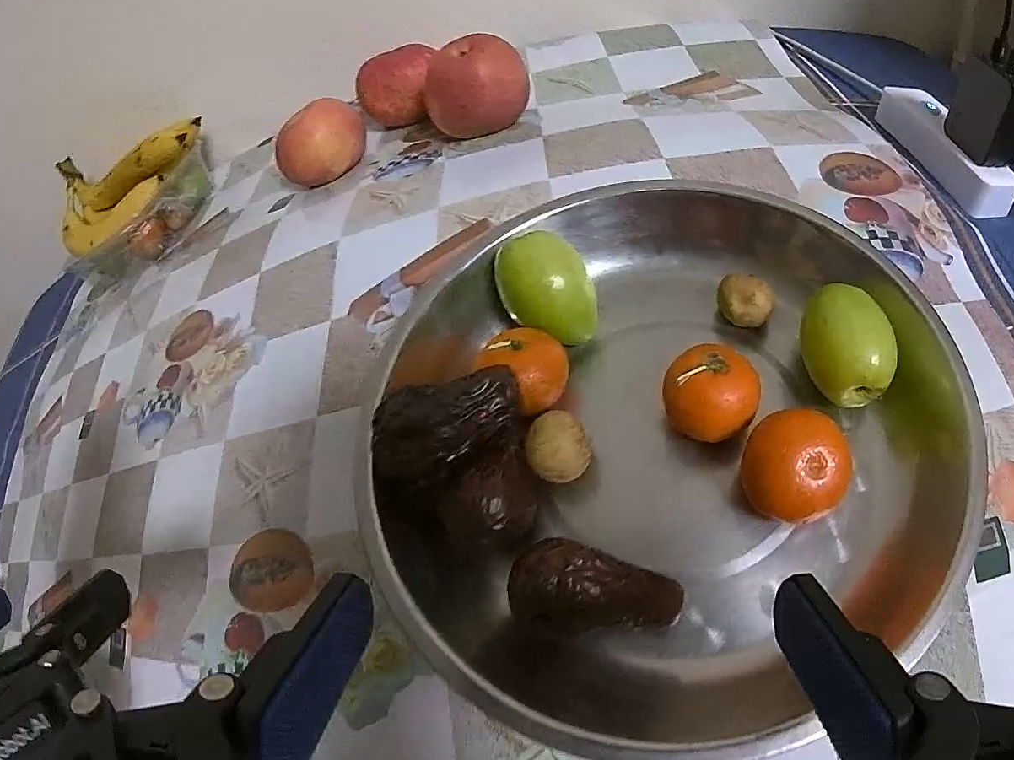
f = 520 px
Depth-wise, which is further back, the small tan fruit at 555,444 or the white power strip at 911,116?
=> The white power strip.
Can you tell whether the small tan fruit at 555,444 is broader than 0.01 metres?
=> Yes.
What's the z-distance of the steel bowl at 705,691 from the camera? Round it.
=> 15 centimetres.
